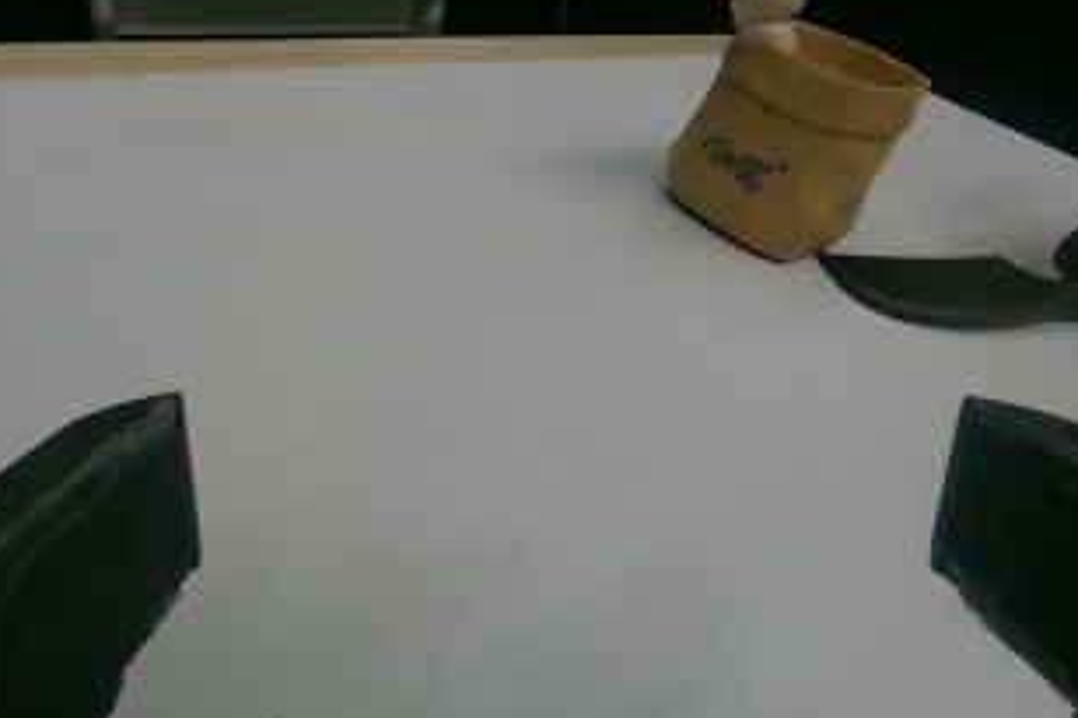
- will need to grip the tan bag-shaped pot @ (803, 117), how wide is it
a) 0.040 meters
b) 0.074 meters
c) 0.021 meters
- b
